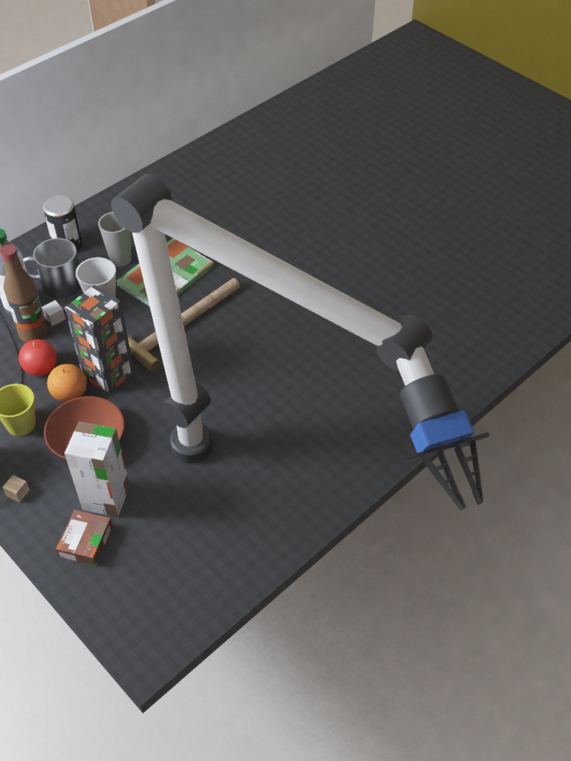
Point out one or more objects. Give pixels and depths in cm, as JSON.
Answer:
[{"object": "bottle", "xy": [22, 297], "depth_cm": 180.5}, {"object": "box", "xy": [97, 468], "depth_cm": 153.1}]

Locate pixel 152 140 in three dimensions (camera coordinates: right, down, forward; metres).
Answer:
(-0.354, -0.642, 2.477)

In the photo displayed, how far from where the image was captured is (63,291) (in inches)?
77.64

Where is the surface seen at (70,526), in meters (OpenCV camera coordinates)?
(-0.372, 0.252, 1.604)

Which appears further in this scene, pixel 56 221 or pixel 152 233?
pixel 56 221

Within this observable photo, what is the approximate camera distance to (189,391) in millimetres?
1588

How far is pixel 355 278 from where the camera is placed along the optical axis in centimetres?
202.7

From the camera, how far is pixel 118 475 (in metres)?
1.608

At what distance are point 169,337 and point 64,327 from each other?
1.741ft

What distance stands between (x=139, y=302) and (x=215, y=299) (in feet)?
0.541

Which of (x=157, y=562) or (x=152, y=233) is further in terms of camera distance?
(x=157, y=562)

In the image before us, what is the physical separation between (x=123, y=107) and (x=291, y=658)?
1.406 m

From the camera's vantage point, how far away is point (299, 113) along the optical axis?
2404 mm

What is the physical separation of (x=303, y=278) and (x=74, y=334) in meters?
0.585

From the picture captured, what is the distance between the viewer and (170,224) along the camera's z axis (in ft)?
4.265

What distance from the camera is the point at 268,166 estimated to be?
226.8 cm

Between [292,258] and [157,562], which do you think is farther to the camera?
[292,258]

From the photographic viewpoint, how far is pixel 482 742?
2013 mm
